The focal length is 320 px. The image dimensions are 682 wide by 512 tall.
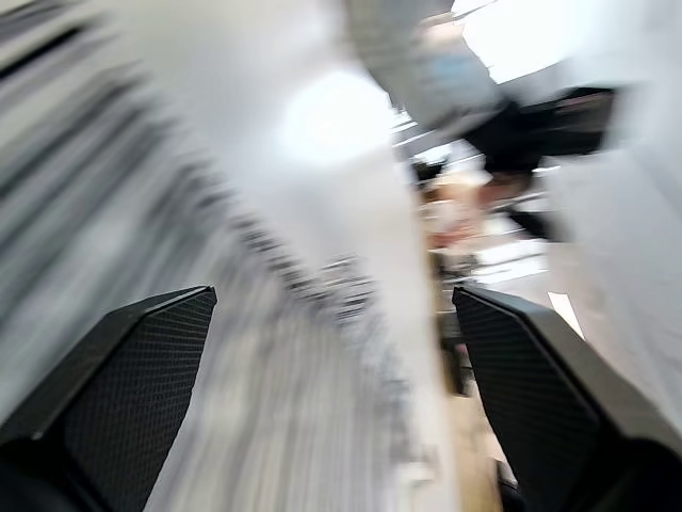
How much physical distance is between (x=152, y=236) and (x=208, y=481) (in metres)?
0.105

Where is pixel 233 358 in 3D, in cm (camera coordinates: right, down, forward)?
(-5.2, 4.2, 16.2)

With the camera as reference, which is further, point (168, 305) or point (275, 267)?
point (275, 267)

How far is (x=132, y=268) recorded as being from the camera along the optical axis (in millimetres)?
128

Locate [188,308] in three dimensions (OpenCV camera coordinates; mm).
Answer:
(-40, 9, 86)

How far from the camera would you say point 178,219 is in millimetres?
155

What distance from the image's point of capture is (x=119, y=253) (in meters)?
0.125

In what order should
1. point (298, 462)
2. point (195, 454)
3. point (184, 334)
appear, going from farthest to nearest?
point (298, 462), point (195, 454), point (184, 334)

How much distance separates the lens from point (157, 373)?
0.071 metres

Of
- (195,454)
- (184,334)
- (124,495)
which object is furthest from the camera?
(195,454)

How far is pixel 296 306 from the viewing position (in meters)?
0.224

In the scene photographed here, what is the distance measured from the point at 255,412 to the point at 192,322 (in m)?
0.096

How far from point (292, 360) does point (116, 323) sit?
0.147 meters

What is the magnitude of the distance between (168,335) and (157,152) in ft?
0.384

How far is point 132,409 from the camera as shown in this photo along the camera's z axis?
2.49 inches

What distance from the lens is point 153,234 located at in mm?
141

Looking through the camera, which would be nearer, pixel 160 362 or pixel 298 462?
pixel 160 362

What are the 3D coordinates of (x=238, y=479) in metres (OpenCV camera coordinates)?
(-0.044, 0.091, 0.144)

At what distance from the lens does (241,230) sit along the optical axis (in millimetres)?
194

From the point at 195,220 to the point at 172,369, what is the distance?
0.347 feet

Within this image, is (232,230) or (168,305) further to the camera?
(232,230)

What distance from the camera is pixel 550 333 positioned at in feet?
0.205

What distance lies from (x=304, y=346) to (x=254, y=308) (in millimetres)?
51
